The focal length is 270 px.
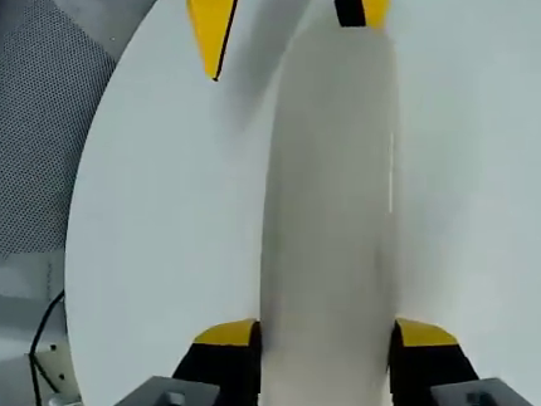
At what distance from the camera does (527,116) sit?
103 mm

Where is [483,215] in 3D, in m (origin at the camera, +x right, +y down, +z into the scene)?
(0.112, 0.007, 0.109)

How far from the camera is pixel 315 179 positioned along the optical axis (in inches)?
4.24

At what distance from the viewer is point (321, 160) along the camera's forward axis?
108 millimetres

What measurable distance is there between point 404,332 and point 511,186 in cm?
10.6

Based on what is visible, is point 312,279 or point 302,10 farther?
point 302,10

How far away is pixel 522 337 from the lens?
87 mm

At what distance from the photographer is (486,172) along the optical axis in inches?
4.35

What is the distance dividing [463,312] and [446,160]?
3.35 inches

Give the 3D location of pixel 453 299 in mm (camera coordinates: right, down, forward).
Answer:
(93, 52, 108)

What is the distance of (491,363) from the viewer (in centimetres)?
9.2

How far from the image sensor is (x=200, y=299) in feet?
0.501

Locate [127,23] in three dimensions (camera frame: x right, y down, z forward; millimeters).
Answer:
(-183, -209, 230)

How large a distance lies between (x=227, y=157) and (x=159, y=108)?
8.2 cm

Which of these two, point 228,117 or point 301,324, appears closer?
point 301,324

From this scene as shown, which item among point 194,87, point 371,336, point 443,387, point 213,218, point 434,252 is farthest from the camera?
point 194,87

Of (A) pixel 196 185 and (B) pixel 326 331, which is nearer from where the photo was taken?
(B) pixel 326 331

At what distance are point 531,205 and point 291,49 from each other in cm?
18.2

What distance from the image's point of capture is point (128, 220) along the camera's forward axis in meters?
0.181

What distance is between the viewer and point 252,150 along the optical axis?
0.508ft

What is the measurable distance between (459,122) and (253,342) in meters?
0.154

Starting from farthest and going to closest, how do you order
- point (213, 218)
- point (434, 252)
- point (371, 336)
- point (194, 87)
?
1. point (194, 87)
2. point (213, 218)
3. point (434, 252)
4. point (371, 336)

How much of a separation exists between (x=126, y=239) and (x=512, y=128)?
274mm
